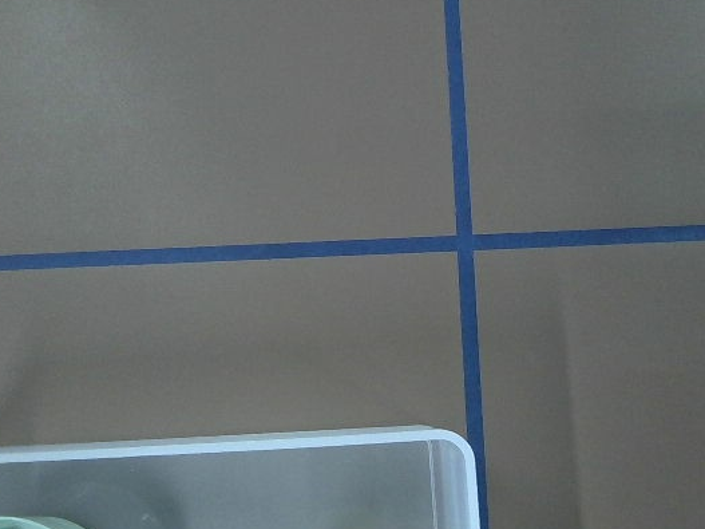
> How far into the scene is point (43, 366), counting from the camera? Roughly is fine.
40 centimetres.
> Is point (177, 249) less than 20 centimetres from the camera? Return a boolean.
False
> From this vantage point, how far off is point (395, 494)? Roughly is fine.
37 centimetres.
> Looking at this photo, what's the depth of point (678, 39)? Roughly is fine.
39 centimetres.
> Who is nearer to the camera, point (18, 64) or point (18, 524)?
Point (18, 524).
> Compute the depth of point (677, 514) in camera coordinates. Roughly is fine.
35 centimetres.
